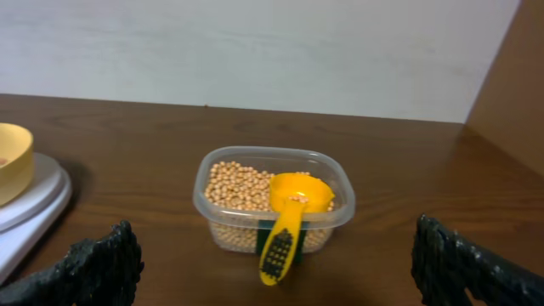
1. Report the distance the white digital scale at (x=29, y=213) lies ahead of the fingertips along the gripper's heading. Answer in inches. Format: JSON
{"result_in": 5.6}
2. Relative to my fingertips, how far to the side is the white digital scale in inches? Format: JSON Use signs: + is left.
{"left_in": 9.2}
3. What's the fingertip-to-target distance if the target is the yellow scoop at (x=301, y=195) in inches? Format: JSON
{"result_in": 8.5}
4. Which way must you shift to be aligned with the bowl at (x=15, y=136): left or right? Format: JSON
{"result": "left"}
